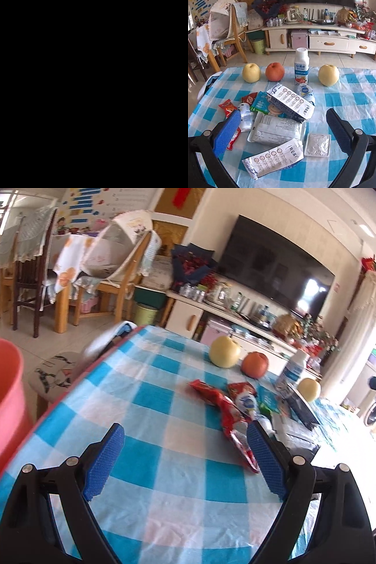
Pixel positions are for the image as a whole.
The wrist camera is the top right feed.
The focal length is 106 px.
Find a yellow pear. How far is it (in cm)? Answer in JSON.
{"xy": [251, 72], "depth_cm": 40.1}
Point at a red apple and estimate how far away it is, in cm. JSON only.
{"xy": [275, 71], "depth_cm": 39.5}
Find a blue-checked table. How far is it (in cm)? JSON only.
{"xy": [369, 97], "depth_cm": 29.8}
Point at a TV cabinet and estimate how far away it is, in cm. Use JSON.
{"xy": [317, 42], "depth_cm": 129.7}
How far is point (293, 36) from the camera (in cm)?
129.1
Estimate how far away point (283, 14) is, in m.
1.303
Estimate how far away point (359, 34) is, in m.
1.133
